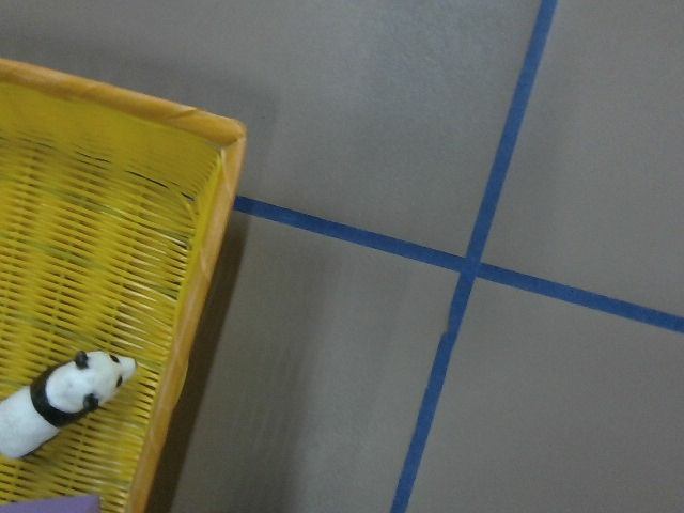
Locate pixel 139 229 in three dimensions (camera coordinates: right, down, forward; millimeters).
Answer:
(-127, -16, 309)

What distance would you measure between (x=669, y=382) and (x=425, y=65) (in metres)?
0.256

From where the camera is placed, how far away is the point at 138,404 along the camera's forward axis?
31.3cm

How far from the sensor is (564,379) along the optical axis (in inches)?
12.49

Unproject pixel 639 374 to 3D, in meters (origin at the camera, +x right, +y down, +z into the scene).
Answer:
(0.190, 0.077, 0.316)

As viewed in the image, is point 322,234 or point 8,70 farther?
point 322,234

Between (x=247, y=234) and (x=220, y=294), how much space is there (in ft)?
0.139

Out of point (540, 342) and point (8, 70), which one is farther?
point (540, 342)

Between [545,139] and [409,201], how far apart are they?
0.095 meters

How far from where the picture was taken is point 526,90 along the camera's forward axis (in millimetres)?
315

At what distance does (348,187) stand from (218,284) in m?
0.105

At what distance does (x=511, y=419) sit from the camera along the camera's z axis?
318 millimetres

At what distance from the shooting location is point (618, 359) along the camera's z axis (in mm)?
316

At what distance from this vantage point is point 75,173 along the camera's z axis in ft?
1.023

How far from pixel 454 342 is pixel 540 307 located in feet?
0.194

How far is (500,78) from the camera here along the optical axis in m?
0.315

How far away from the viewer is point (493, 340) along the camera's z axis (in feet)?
1.043

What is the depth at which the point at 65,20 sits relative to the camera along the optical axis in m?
0.320

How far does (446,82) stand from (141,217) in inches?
8.30

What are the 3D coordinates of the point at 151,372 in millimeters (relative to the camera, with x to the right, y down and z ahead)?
(-121, 74, 311)
